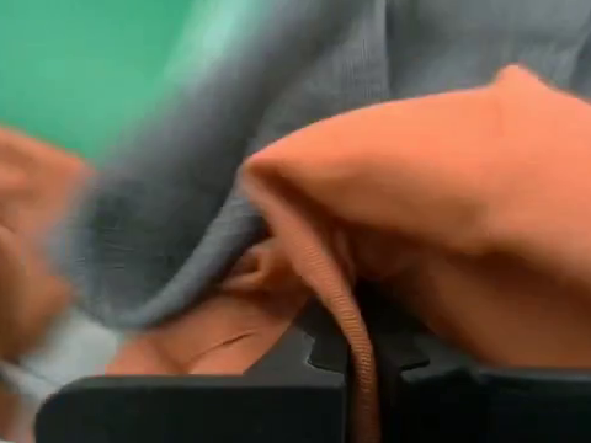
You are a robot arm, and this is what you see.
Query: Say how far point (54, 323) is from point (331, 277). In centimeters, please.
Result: 24.1 centimeters
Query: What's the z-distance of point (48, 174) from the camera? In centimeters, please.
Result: 25.0 centimeters
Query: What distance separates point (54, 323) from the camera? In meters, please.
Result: 0.250 meters
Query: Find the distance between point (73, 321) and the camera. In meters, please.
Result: 0.252 meters
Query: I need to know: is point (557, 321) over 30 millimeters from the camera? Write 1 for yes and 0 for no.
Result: 1
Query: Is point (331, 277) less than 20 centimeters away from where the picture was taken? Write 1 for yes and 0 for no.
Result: 1
